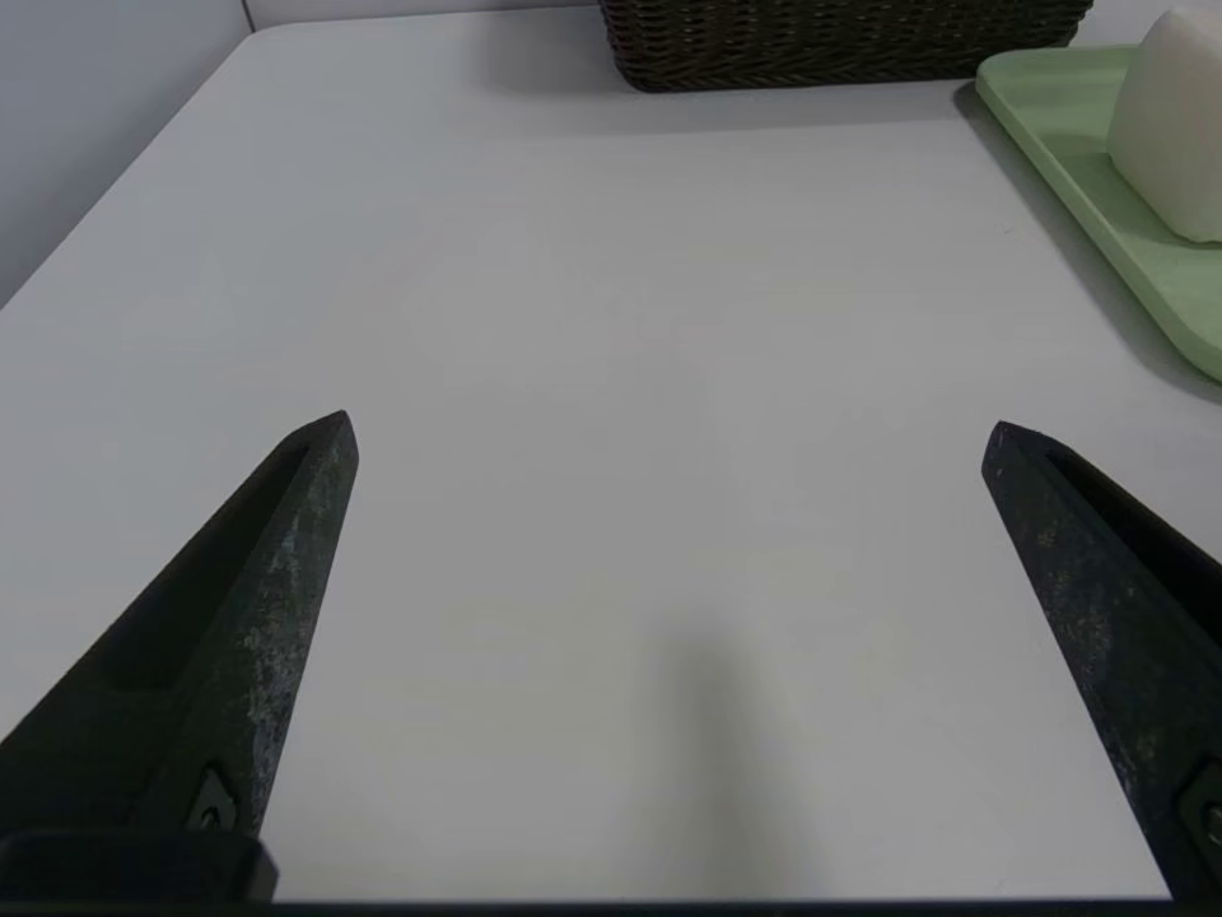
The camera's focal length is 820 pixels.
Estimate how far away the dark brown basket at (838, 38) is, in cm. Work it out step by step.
Real size ≈ 23.2 cm
Opposite edges: (610, 46), (1060, 46)
Size in the image = 1060 − 610 = 450 px
Depth = focal length × real size / size in the image = 820 × 23.2 / 450 = 42.3 cm
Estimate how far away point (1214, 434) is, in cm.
23.5
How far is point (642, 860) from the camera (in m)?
0.161
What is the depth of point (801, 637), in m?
0.195
